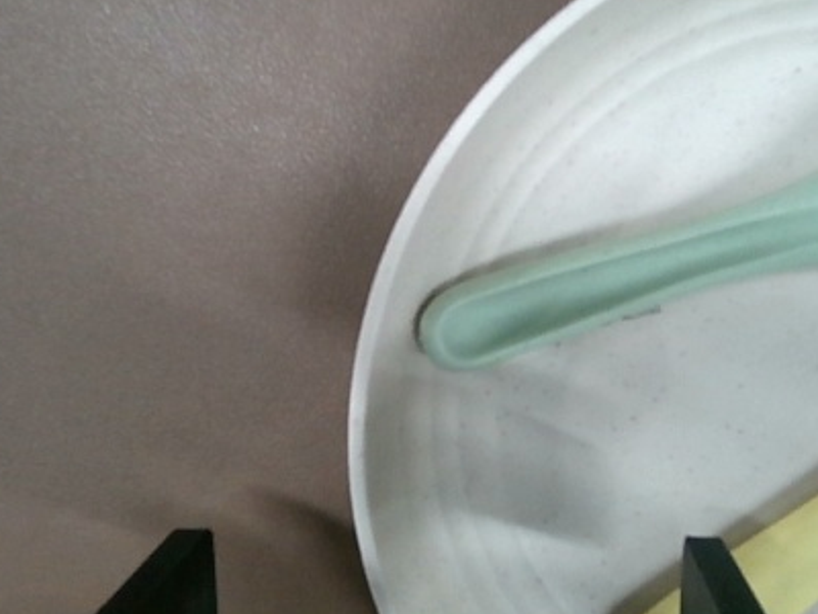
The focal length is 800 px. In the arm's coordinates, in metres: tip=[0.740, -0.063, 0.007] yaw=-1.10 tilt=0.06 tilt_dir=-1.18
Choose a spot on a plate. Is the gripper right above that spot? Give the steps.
Plate: pixel (530, 492)
Going straight down, the gripper lands at: (449, 580)
Error right in the image ≈ 0.018 m
Error up in the image ≈ 0.016 m
Image right, in the arm's axes = (cos(yaw), sin(yaw)) = (cos(-1.10), sin(-1.10)) = (0.454, -0.891)
Image up, in the arm's axes = (-sin(yaw), cos(yaw)) = (0.891, 0.454)
Move = error right × image right + error up × image up = 0.018 × (0.454, -0.891) + 0.016 × (0.891, 0.454) = (0.022, -0.009) m
Goal = tip + move = (0.740, -0.063) + (0.022, -0.009) = (0.762, -0.072) m
Distance to move = √(0.022² + (-0.009)²) = 0.024 m
Lined up (within 0.02 m)? 0.024 ≥ 0.02, so no
